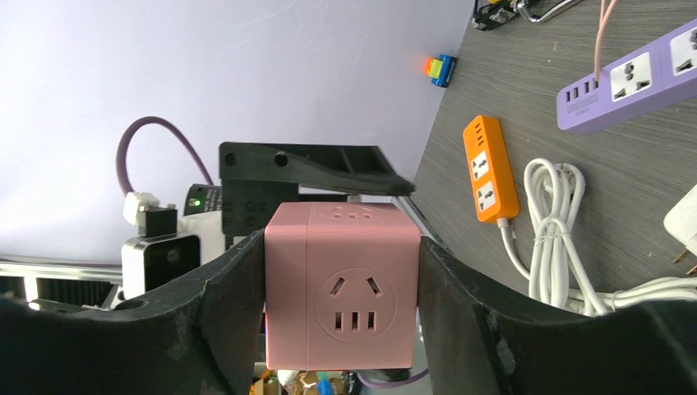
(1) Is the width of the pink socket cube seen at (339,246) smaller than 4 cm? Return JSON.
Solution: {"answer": false}
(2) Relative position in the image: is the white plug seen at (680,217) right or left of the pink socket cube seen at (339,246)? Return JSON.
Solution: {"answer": "right"}
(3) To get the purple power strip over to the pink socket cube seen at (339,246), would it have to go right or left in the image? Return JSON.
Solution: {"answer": "left"}
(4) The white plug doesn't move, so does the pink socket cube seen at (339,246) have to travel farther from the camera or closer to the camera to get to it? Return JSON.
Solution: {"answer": "farther"}
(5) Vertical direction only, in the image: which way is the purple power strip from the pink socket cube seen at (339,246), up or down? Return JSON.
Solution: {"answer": "up"}
